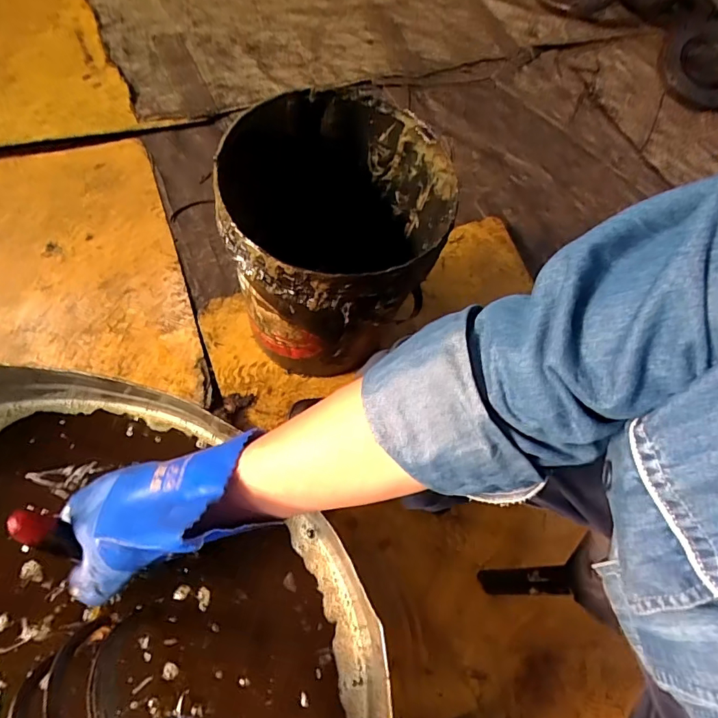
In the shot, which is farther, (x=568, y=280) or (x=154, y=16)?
(x=154, y=16)

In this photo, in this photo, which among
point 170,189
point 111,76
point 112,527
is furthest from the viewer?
point 111,76

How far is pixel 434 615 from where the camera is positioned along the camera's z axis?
706mm

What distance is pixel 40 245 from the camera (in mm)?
853

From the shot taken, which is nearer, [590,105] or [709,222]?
[709,222]

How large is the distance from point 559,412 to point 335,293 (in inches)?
13.18

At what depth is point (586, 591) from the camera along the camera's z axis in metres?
0.528

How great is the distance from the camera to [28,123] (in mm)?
970

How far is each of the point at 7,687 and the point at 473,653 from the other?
579 millimetres

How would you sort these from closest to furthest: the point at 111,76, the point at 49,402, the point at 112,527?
1. the point at 112,527
2. the point at 49,402
3. the point at 111,76

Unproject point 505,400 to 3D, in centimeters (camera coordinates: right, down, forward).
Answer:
(7.8, 2.3, 25.6)

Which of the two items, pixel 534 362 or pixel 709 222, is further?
pixel 534 362

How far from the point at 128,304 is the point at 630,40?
4.382 ft

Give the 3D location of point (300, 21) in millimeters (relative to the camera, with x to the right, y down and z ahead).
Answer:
(-131, -741, 1038)

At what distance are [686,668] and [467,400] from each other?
0.559ft

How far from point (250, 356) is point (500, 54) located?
2.720 feet

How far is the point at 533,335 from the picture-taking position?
23.8 cm

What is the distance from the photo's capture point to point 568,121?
1072 mm

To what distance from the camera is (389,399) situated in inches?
11.09

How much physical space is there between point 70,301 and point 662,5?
1627 mm

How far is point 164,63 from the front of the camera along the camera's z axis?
1050 mm

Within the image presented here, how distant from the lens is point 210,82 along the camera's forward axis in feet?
3.343

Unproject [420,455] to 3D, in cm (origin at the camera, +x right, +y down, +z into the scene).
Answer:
(3.5, 5.6, 27.5)
